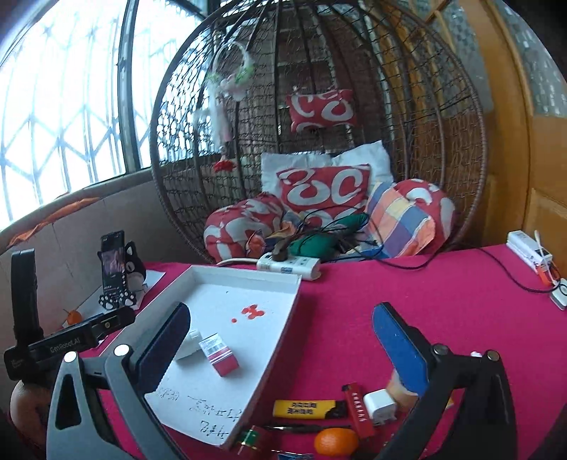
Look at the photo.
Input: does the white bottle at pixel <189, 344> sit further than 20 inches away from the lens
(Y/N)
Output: N
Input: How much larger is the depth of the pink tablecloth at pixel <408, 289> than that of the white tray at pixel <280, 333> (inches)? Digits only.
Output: 2.9
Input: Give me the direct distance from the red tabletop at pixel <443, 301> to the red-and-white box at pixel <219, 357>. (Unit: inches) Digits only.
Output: 14.1
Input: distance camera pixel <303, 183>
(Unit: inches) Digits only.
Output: 33.1
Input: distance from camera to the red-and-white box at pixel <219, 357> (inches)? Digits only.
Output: 9.4
